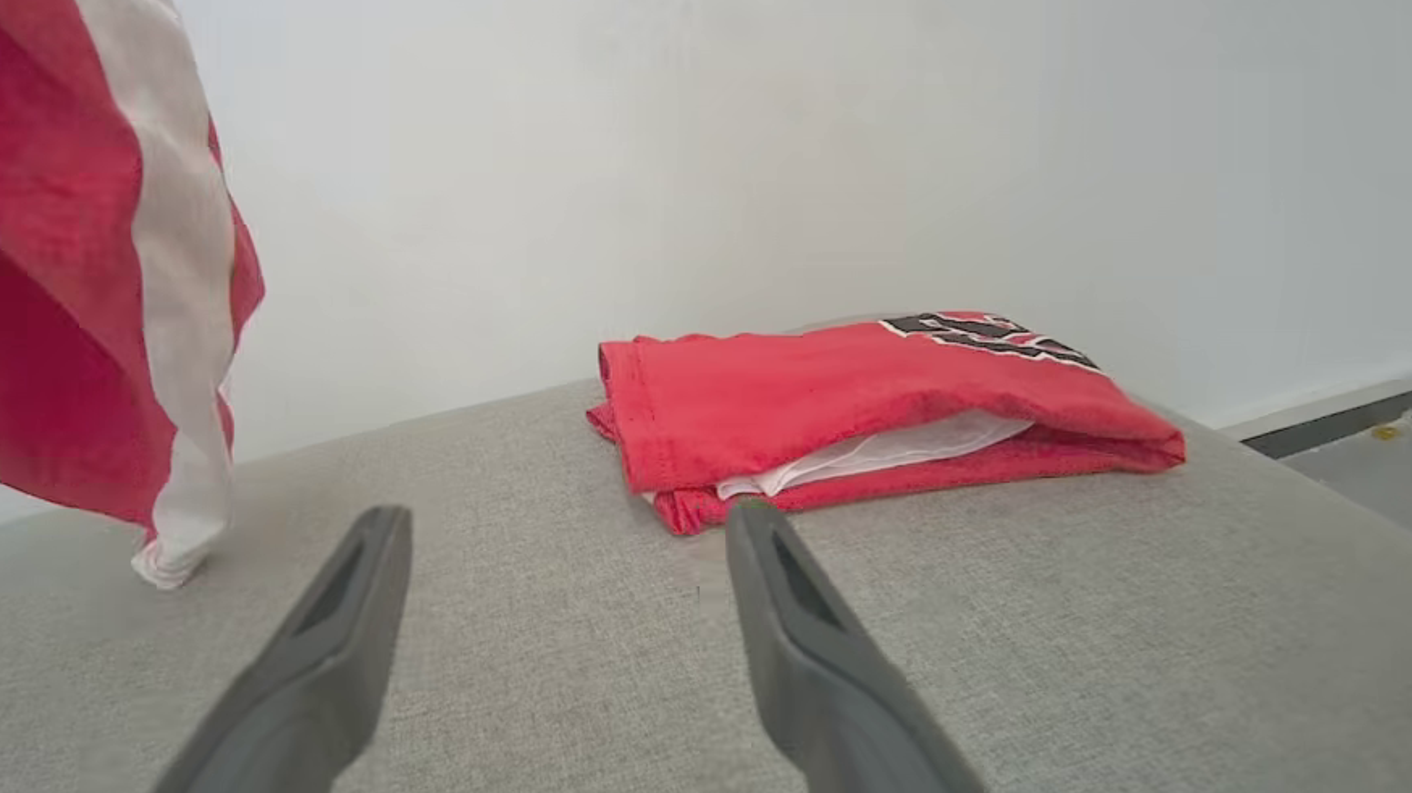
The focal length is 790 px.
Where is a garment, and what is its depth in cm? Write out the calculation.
Location: (729, 406)
Edge pixels: (616, 442), (1105, 377)
Size in pixels = sqrt((1105 - 616)^2 + (442 - 377)^2) = 493 px
Physical size ≈ 20.3 cm
Depth = focal length * physical size / size in pixels = 790 * 20.3 / 493 = 32.5 cm
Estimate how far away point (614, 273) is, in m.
0.599
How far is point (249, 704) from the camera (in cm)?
7.6
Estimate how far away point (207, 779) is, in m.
0.068
